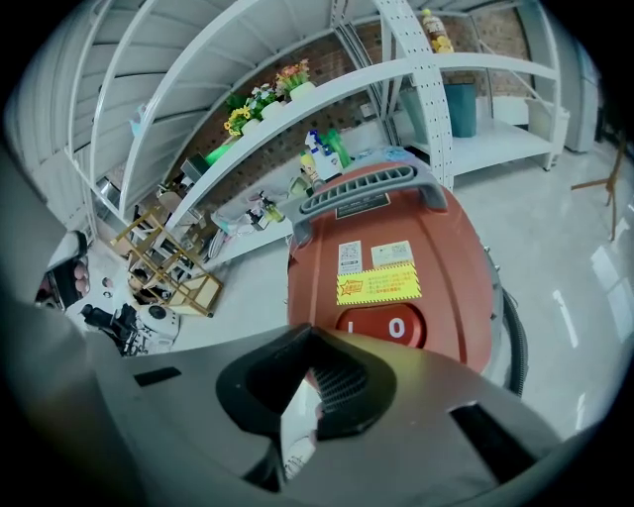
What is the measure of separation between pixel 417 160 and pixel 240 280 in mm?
1268

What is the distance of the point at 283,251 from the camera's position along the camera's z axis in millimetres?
963

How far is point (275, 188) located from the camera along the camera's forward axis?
48.02 inches

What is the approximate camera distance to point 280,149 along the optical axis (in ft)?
3.263

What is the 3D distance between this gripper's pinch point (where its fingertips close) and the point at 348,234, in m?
0.091

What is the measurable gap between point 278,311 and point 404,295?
2.373 ft

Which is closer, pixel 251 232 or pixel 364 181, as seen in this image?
pixel 364 181

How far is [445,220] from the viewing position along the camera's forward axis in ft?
0.325

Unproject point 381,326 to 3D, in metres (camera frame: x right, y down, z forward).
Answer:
(0.044, 0.048, 0.086)

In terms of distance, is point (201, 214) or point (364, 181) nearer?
point (364, 181)

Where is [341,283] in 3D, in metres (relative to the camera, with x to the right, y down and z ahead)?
(0.023, 0.026, 0.121)

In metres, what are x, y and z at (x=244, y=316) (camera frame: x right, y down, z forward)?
(-0.412, 0.383, 0.810)

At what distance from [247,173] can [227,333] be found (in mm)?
1241

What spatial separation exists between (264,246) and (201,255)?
0.534 m

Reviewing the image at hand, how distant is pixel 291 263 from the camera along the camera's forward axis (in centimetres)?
17.1

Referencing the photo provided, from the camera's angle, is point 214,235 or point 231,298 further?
point 214,235

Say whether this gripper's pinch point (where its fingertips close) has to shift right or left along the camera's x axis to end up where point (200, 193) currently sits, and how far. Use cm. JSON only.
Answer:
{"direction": "left", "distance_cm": 53.9}

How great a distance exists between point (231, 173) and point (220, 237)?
0.583 m

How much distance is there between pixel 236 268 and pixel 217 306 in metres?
0.332

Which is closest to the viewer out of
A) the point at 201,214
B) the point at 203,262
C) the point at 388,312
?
the point at 388,312

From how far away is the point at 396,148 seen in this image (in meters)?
0.577

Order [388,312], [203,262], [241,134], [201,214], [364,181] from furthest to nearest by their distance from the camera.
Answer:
[201,214] > [203,262] > [241,134] > [364,181] > [388,312]

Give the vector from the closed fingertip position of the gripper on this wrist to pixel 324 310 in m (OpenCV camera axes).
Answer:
(0.016, -0.006, 0.009)

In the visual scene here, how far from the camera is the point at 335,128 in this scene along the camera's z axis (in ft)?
2.828

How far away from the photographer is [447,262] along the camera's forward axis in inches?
3.37

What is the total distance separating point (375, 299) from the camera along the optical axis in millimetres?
100

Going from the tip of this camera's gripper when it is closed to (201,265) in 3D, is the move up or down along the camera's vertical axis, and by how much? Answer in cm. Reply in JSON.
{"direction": "down", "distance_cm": 6.4}
